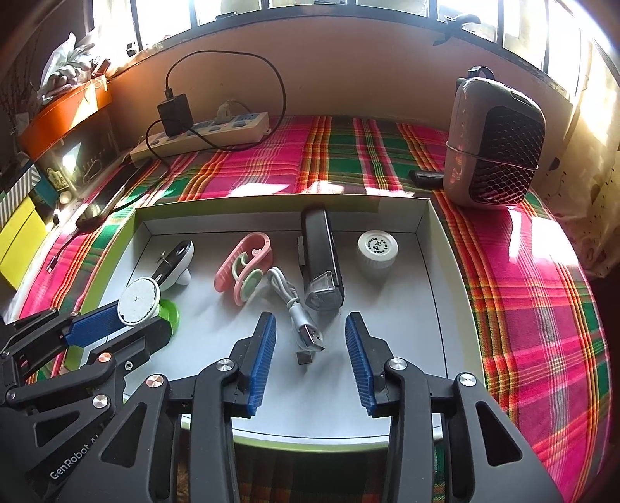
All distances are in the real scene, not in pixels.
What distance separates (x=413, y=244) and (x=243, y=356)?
14.3 cm

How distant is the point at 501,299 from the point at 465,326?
7.7 centimetres

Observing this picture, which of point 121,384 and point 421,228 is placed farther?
point 421,228

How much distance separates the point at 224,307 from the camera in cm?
14.6

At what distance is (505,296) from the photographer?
5.41 inches

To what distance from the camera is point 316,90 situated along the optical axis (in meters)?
0.334

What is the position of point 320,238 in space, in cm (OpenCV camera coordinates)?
(0.7, -1.2, 14.1)

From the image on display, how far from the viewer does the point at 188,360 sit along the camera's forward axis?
0.124 metres

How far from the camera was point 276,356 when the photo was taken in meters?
0.126

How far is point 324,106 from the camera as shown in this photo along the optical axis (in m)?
0.358

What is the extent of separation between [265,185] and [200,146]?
173mm

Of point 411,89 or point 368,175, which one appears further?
point 411,89

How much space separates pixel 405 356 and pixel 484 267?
0.348 ft

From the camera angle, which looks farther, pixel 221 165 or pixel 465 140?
pixel 221 165

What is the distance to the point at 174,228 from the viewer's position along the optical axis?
0.601ft

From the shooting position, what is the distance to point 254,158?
10.44 inches

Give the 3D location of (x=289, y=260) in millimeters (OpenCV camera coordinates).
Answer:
(-13, 1, 165)

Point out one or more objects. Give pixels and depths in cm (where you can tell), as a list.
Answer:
- black bar light [320,255]: 13.4 cm
- shallow tray [431,218]: 14.6 cm
- pink clip [242,267]: 15.0 cm
- USB cable [298,313]
